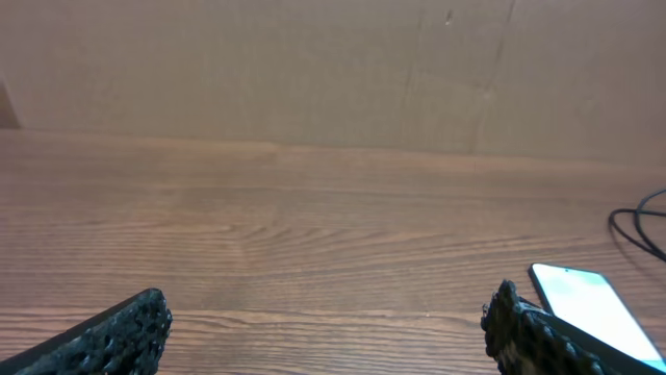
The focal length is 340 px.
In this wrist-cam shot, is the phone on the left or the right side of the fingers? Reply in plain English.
right

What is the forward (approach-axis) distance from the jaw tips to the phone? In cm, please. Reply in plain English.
The phone: 17.6 cm.

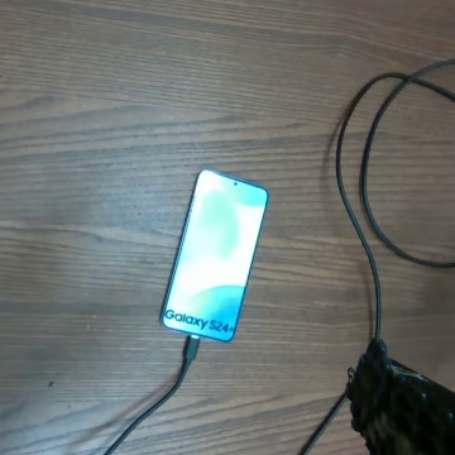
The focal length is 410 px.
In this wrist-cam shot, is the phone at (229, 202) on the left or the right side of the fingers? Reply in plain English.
right

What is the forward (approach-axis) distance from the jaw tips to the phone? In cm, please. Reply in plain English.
The phone: 30.5 cm.

